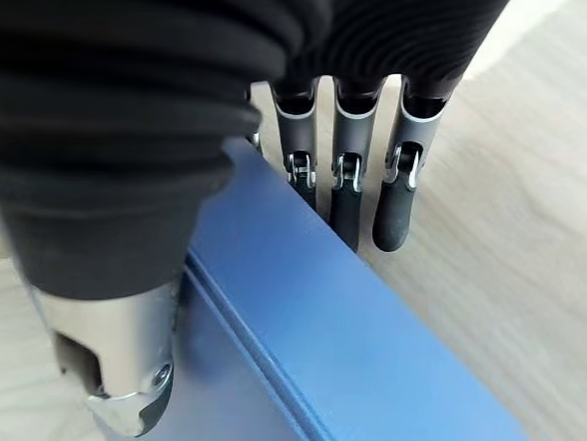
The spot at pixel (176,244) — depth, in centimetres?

6.4 cm

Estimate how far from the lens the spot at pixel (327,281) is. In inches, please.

3.7 in

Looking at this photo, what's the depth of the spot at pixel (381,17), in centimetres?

7.2 cm

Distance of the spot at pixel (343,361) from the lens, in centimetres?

8.1 cm

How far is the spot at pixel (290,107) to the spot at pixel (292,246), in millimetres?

65 mm

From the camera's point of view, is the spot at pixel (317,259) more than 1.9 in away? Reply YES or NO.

YES

